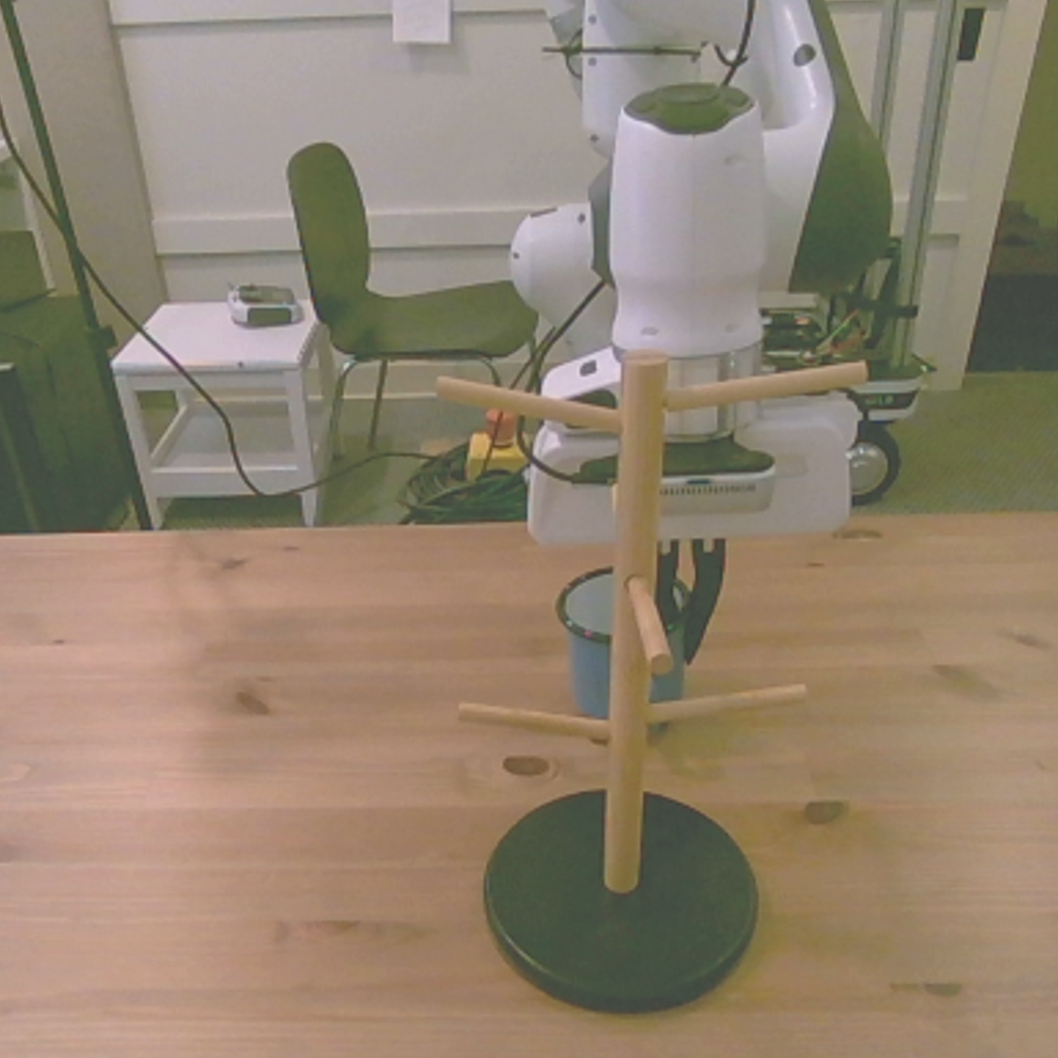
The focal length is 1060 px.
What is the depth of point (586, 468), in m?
0.647
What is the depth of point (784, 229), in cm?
62.2
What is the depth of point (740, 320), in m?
0.582
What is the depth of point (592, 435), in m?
0.620
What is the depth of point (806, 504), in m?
0.645
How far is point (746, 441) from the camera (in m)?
0.629
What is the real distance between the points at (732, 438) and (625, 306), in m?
0.102
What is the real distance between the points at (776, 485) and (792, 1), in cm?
30.9
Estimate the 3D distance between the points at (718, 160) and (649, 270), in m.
0.062
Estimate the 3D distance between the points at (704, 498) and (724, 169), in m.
0.191
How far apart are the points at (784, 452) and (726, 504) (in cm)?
4.5
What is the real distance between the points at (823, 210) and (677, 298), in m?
0.121
